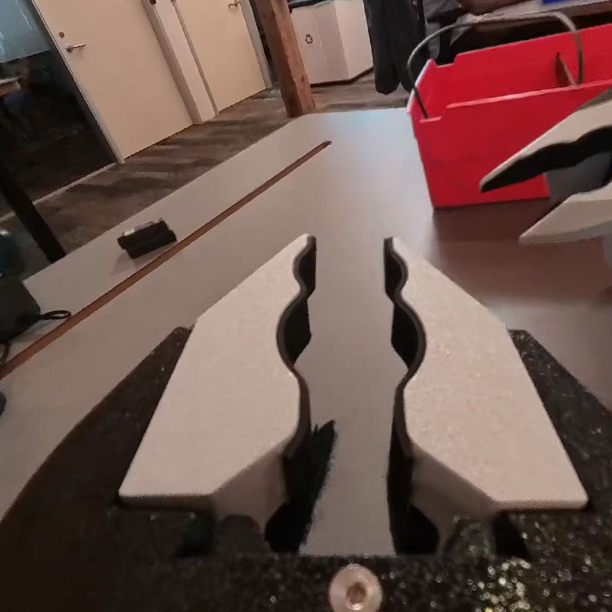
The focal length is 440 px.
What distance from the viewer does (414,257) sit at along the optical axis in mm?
119

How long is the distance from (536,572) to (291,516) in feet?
0.659

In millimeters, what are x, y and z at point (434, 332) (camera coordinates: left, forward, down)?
(-28, 92, 5)

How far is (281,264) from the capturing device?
118mm

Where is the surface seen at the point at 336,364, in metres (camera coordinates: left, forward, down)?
(-0.023, 0.310, 0.039)

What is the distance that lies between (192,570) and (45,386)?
38.7 centimetres

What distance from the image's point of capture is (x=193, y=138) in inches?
161.15

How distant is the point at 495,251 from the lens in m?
0.359

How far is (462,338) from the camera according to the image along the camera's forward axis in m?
0.090

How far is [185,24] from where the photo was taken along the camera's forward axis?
4.258 meters

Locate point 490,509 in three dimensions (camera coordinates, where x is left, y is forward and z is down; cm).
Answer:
(-2.6, 6.2, 2.8)

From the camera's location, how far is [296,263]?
11.8 centimetres

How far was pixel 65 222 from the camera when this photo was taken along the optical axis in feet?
10.161

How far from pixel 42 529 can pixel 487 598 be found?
5.7 centimetres

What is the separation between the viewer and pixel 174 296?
1.466 feet
